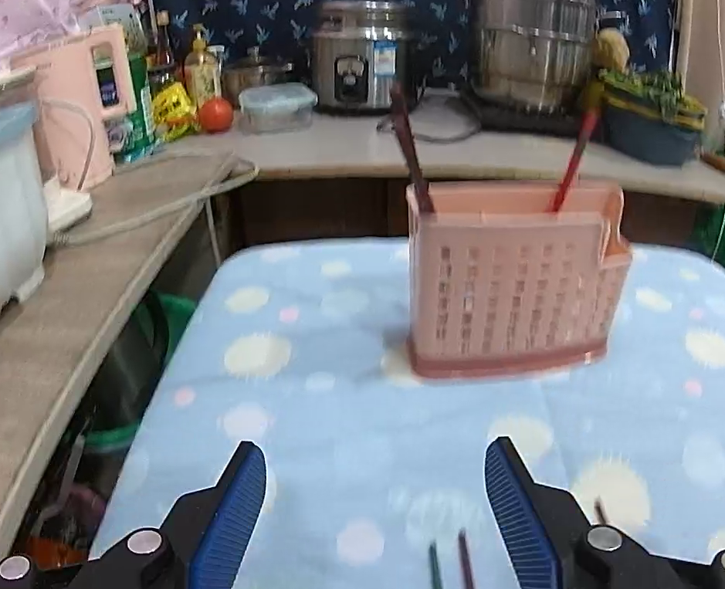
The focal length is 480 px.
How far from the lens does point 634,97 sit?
757mm

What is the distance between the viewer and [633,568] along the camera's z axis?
6.1 centimetres

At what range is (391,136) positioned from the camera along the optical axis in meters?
0.865

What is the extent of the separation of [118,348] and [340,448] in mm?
407

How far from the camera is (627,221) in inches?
35.00

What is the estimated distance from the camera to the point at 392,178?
83.5cm

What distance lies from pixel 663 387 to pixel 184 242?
0.729m

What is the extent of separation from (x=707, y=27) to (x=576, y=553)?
142.7 cm

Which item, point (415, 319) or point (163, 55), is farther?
point (163, 55)

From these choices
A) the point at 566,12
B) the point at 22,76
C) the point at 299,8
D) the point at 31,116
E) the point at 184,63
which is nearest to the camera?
the point at 31,116

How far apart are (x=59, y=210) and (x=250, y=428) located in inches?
16.10

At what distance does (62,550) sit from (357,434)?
1.071 ft

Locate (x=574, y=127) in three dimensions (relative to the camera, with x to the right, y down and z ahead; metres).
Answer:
(0.442, -0.357, 0.888)

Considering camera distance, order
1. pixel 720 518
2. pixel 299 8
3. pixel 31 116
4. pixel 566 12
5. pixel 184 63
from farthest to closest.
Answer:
pixel 299 8, pixel 184 63, pixel 566 12, pixel 31 116, pixel 720 518

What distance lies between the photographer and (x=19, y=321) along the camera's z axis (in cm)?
36.7

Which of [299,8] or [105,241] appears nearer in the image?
[105,241]

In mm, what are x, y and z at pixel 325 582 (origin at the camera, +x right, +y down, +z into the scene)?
(-23, 173, 249)

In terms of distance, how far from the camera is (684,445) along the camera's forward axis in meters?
0.305

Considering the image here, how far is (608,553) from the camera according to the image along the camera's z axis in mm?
66

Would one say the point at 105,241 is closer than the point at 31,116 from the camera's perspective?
No

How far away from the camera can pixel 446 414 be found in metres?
0.359

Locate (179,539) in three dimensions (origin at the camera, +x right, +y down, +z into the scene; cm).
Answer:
(-3.5, 4.6, 7.6)

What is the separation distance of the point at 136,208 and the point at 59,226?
10.7cm
